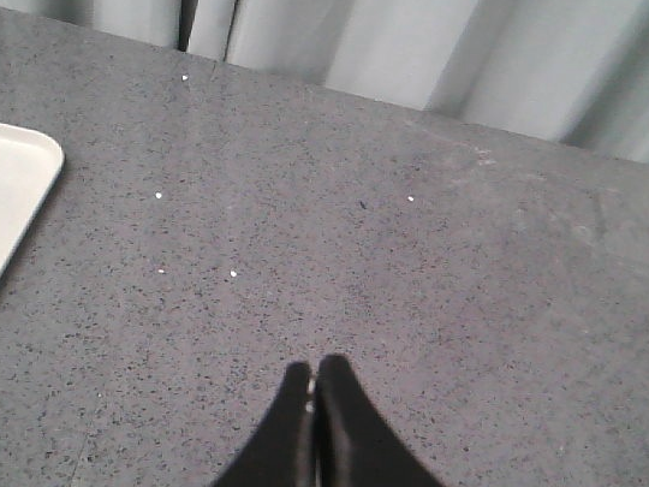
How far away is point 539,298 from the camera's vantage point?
51.7 cm

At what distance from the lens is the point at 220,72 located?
0.64m

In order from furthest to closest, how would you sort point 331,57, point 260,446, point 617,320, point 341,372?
point 331,57
point 617,320
point 341,372
point 260,446

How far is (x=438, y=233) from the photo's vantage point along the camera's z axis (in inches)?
21.40

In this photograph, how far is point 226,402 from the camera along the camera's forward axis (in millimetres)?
375

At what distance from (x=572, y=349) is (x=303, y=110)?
349 millimetres

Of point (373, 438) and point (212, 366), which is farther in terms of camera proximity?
point (212, 366)

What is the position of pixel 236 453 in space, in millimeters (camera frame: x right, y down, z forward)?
(-53, 126, 354)

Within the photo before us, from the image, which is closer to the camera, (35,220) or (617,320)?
(35,220)

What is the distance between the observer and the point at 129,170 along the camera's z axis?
49.7 cm

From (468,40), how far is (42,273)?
48.0 centimetres

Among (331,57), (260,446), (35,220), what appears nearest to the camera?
(260,446)

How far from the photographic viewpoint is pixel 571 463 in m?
0.41

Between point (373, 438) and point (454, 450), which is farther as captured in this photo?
point (454, 450)

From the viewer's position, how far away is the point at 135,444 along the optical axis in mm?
342

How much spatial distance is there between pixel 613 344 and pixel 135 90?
0.49 meters

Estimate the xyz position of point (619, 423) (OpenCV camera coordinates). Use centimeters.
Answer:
(21.7, 13.2, 44.4)

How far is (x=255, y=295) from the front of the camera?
1.446ft

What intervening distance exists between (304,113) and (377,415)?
55.9cm

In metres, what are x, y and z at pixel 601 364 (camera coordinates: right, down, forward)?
(0.221, 0.097, 0.481)

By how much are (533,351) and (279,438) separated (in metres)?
0.43

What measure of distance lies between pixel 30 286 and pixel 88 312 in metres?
0.04

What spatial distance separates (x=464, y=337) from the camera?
46.4 cm
